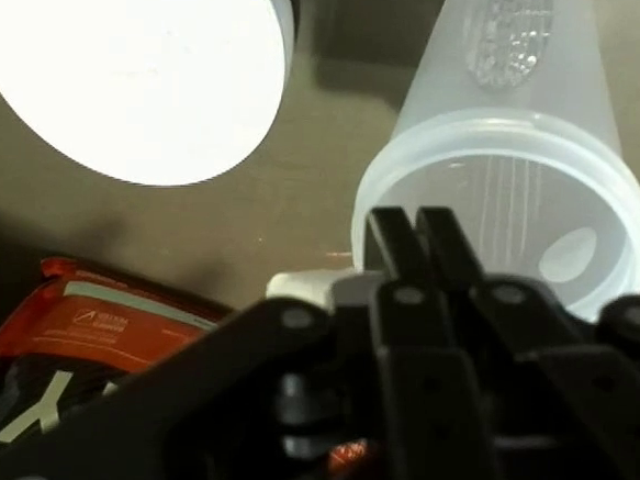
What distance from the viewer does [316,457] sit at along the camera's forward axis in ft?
0.42

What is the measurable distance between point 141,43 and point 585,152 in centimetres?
22.6

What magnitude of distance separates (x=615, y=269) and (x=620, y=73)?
0.556 feet

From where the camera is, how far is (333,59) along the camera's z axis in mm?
429

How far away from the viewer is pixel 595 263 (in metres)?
0.28

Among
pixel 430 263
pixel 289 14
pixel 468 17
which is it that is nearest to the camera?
pixel 430 263

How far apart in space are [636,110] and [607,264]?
0.546 ft

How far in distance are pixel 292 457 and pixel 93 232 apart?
1.514ft

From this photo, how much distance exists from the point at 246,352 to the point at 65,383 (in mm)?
408

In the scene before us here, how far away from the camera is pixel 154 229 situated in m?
0.54

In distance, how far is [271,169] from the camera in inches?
19.15

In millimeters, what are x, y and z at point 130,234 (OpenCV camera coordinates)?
(-132, -4, 551)

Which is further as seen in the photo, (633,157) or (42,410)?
(42,410)

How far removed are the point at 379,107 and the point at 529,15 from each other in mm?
138

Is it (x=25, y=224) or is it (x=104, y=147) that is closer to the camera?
(x=104, y=147)

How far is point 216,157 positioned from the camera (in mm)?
402

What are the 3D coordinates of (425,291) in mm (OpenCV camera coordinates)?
(17, 8, 132)

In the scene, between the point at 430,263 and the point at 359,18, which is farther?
the point at 359,18

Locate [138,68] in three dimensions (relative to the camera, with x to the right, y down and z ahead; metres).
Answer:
(-0.089, -0.084, 0.386)

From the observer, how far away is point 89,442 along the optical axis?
94 mm

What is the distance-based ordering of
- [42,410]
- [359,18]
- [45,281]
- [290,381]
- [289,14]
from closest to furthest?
1. [290,381]
2. [289,14]
3. [359,18]
4. [42,410]
5. [45,281]

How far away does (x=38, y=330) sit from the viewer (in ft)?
1.72

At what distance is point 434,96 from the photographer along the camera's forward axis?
0.889 ft
